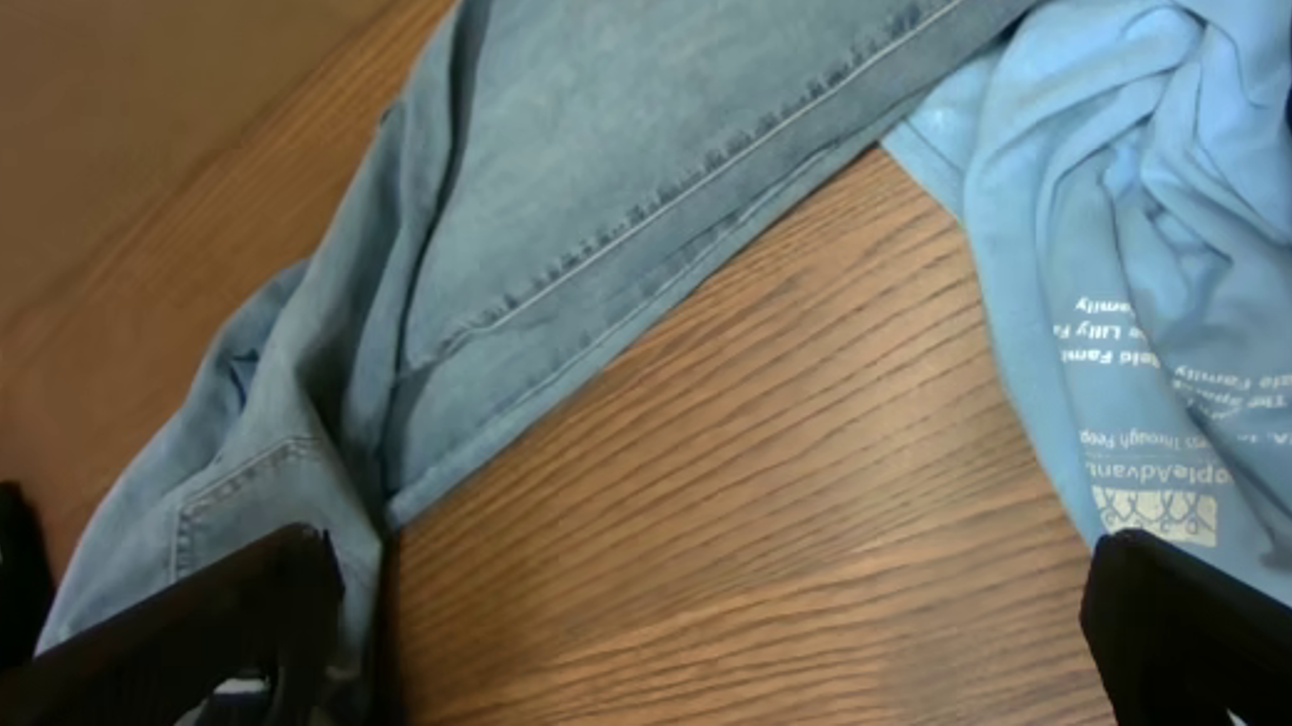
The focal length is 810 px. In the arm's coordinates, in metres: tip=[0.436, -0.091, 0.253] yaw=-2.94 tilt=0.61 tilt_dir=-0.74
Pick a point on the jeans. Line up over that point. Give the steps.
Jeans: at (699, 43)
Going straight down, the gripper lands at: (953, 393)
Gap right in the picture ≈ -0.116 m
Gap up in the picture ≈ 0.161 m
Picture right, in the arm's axes = (cos(yaw), sin(yaw)) = (cos(-2.94), sin(-2.94)) = (-0.980, -0.200)
Picture up, in the arm's axes = (-sin(yaw), cos(yaw)) = (0.200, -0.980)
Move = gap right * picture right + gap up * picture up = -0.116 * (-0.980, -0.200) + 0.161 * (0.200, -0.980) = (0.146, -0.135) m
Goal = tip + move = (0.436, -0.091) + (0.146, -0.135) = (0.582, -0.226) m
Length of the move = sqrt(0.146^2 + (-0.135)^2) = 0.199 m
Lined up to begin with (within 0.02 m)? 0.199 >= 0.02, so no
